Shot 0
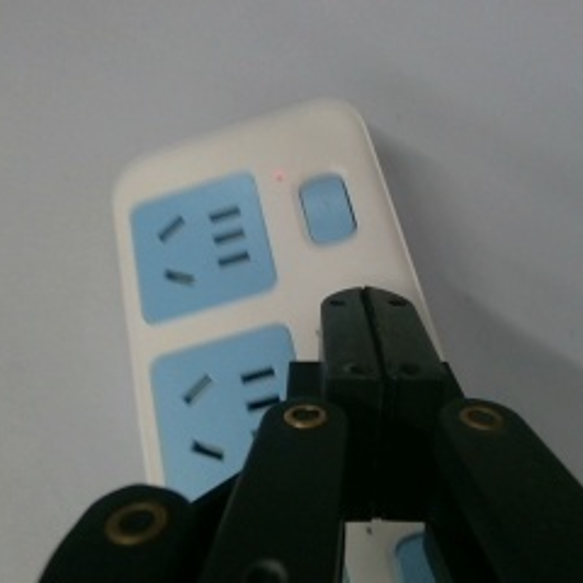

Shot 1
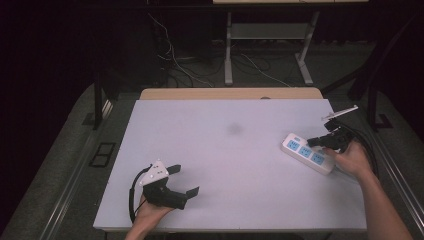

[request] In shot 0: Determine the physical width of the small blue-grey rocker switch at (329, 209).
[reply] 0.4in
